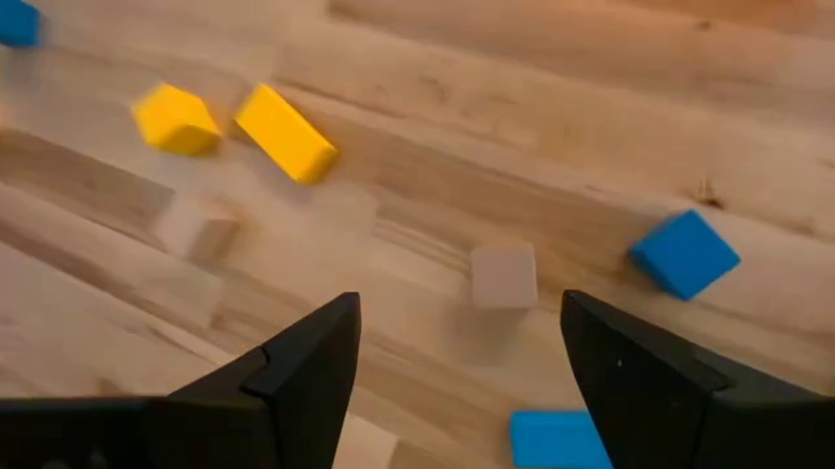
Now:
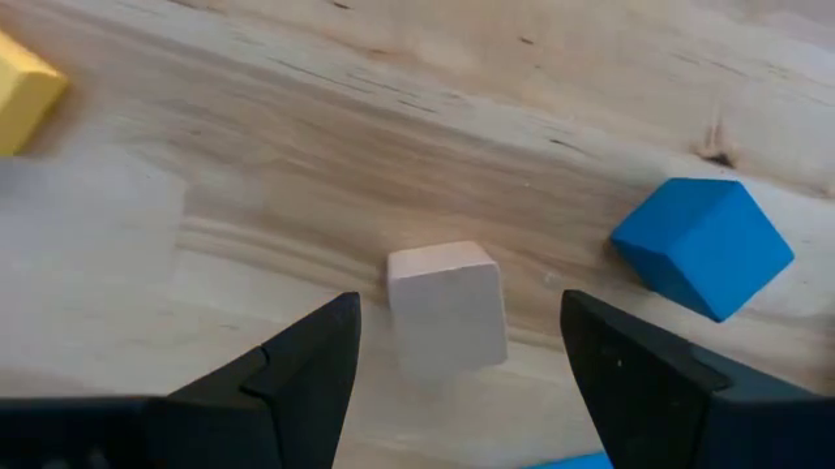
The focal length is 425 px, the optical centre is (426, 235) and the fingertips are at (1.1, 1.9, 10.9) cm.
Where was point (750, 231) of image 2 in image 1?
[704, 241]
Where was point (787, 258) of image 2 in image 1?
[734, 261]
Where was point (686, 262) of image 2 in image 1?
[665, 263]
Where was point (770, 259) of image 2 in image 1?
[720, 262]
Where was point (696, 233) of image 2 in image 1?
[670, 245]
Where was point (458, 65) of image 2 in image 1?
[529, 143]
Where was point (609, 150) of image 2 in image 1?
[626, 193]
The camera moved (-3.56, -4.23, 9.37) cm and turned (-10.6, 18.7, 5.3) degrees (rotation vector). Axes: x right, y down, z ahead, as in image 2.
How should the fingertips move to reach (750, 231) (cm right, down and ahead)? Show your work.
In image 1: (704, 241)
Lens distortion: small
Corrected for the turn = (704, 241) rotated by (10.6, -18.7, -5.3) degrees = (535, 149)
Shift in x = 535 - 750 = -215 px
Pixels from centre = 535 - 426 = 109 px
Depth = (focal length * move right - pixels from centre * move ahead) / shift = (425 * (-3.56) - 109 * 9.37) / (-215) = (-1513 - 1021.33) / (-215) = -2534.33 / (-215) = 11.8 cm
Right of the camera = (x - centre x) * depth / focal length = (750 - 426) * 11.8 / 425 = 9.0 cm
Down from the camera = (y - centre y) * depth / focal length = (231 - 235) * 11.8 / 425 = -0.1 cm
Offset = (right, down, depth) - fingertips = (9.0, -0.1, 11.8) - (1.1, 1.9, 10.9) = (7.9, -2.0, 0.9) cm
Between the fingers? no
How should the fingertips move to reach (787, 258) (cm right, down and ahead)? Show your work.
In image 1: (734, 261)
Lens distortion: small
Corrected for the turn = (734, 261) rotated by (10.6, -18.7, -5.3) degrees = (557, 165)
Shift in x = 557 - 787 = -230 px
Pixels from centre = 557 - 426 = 131 px
Depth = (focal length * move right - pixels from centre * move ahead) / shift = (425 * (-3.56) - 131 * 9.37) / (-230) = (-1513 - 1227.47) / (-230) = -2740.47 / (-230) = 11.9 cm
Right of the camera = (x - centre x) * depth / focal length = (787 - 426) * 11.9 / 425 = 10.1 cm
Down from the camera = (y - centre y) * depth / focal length = (258 - 235) * 11.9 / 425 = 0.6 cm
Offset = (right, down, depth) - fingertips = (10.1, 0.6, 11.9) - (1.1, 1.9, 10.9) = (9.0, -1.3, 1.0) cm
Between the fingers? no
